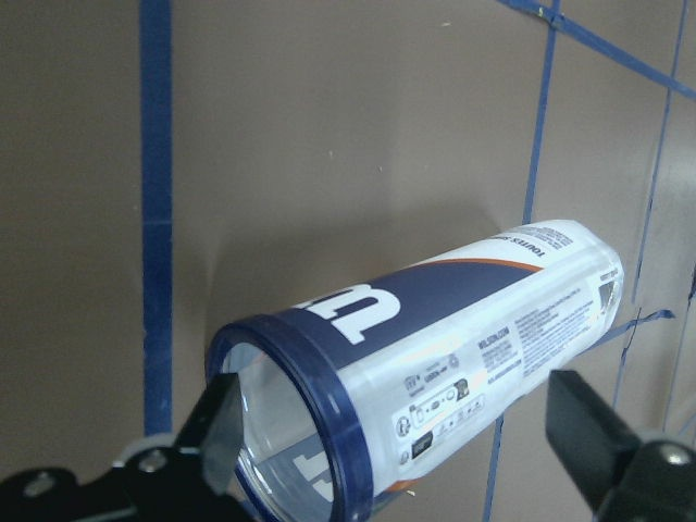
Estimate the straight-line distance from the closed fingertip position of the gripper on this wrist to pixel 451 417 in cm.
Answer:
2.4

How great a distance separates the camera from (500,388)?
7.23 inches

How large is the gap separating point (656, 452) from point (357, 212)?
15.1 cm

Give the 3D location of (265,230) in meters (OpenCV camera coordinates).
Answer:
(-0.035, -0.011, 0.194)

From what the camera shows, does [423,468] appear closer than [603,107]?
Yes

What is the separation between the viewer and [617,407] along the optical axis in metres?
0.539

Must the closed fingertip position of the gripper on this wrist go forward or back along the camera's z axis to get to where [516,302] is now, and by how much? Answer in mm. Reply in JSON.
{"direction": "forward", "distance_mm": 43}

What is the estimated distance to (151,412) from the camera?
0.175 metres

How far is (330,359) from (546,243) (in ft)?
0.464

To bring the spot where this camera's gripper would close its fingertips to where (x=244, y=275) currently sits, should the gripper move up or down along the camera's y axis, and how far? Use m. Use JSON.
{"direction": "up", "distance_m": 0.032}

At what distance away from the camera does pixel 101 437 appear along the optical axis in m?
0.165

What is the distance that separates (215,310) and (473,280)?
10.0 centimetres

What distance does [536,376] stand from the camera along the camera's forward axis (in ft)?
0.671

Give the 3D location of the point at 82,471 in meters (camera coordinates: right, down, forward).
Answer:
(-0.088, 0.068, 0.162)

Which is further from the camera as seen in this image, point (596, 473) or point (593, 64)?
point (593, 64)

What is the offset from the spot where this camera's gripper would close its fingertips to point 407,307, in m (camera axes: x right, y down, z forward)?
(0.006, -0.022, 0.019)

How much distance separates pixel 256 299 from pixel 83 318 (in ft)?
0.201

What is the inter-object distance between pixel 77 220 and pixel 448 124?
0.178 m

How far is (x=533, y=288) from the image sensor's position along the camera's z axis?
21.3 cm

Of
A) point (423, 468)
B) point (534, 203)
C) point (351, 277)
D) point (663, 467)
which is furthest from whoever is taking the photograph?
point (534, 203)

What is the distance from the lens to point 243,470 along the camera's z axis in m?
0.187

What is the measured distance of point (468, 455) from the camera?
335 mm

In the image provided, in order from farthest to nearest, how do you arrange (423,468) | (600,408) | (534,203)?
(534,203) > (423,468) > (600,408)

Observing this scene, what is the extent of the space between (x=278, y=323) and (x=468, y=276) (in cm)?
8.3

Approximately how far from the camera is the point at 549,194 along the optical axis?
34.7cm

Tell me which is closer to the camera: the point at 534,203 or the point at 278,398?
the point at 278,398

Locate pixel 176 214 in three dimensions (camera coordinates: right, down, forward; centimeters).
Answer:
(-6.0, -1.5, 16.9)
